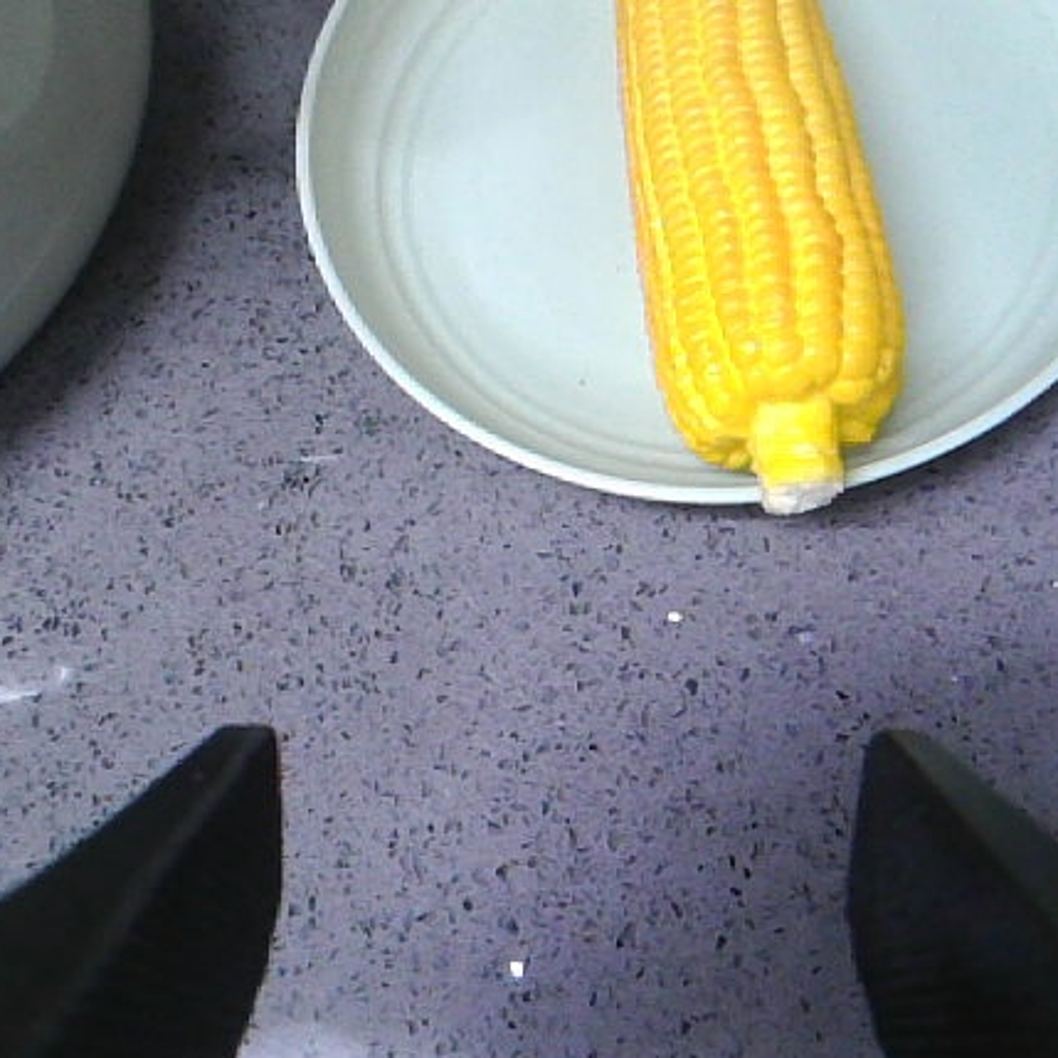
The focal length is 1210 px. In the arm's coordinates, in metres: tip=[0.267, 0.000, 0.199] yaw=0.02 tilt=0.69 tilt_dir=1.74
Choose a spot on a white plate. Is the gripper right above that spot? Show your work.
White plate: pixel (1012, 82)
Spot straight below the gripper: (646, 861)
Error right in the image ≈ 0.087 m
Error up in the image ≈ 0.176 m
Image right, in the arm's axes = (cos(yaw), sin(yaw)) = (cos(0.02), sin(0.02)) = (1.000, 0.020)
Image up, in the arm's axes = (-sin(yaw), cos(yaw)) = (-0.020, 1.000)
Move = error right × image right + error up × image up = 0.087 × (1.000, 0.020) + 0.176 × (-0.020, 1.000) = (0.083, 0.178) m
Goal = tip + move = (0.267, 0.000) + (0.083, 0.178) = (0.350, 0.178) m
Length of the move = √(0.083² + 0.178²) = 0.196 m
Lined up (within 0.02 m)? 0.196 ≥ 0.02, so no
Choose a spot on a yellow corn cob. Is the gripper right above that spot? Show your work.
Yellow corn cob: pixel (778, 329)
Spot straight below the gripper: (646, 861)
Error right in the image ≈ 0.027 m
Error up in the image ≈ 0.091 m
Image right, in the arm's axes = (cos(yaw), sin(yaw)) = (cos(0.02), sin(0.02)) = (1.000, 0.020)
Image up, in the arm's axes = (-sin(yaw), cos(yaw)) = (-0.020, 1.000)
Move = error right × image right + error up × image up = 0.027 × (1.000, 0.020) + 0.091 × (-0.020, 1.000) = (0.025, 0.092) m
Goal = tip + move = (0.267, 0.000) + (0.025, 0.092) = (0.292, 0.092) m
Length of the move = √(0.025² + 0.092²) = 0.095 m
Lined up (within 0.02 m)? 0.095 ≥ 0.02, so no
